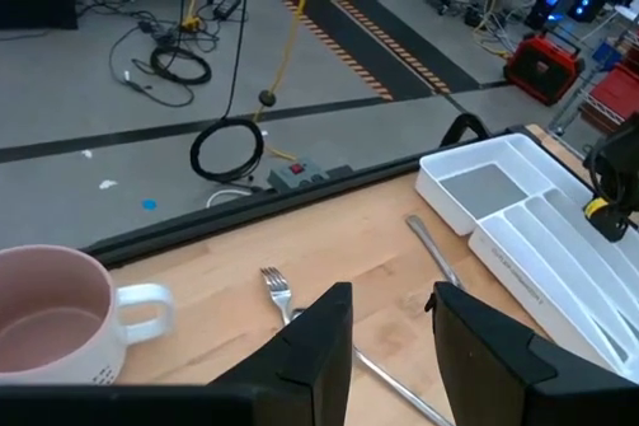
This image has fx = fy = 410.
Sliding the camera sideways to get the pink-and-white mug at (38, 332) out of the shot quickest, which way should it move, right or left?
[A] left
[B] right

[B] right

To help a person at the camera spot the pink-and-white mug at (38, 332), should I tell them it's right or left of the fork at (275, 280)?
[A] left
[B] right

[A] left

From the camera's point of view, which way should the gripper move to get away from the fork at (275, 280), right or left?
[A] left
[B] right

[B] right

